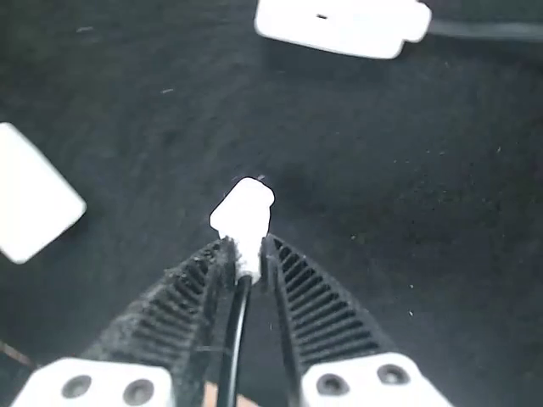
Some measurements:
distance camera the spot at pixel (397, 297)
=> approx. 18.2 cm
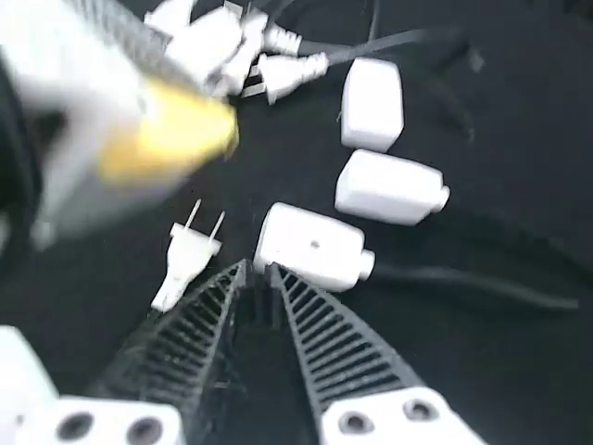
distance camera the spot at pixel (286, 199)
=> approx. 22.3 cm
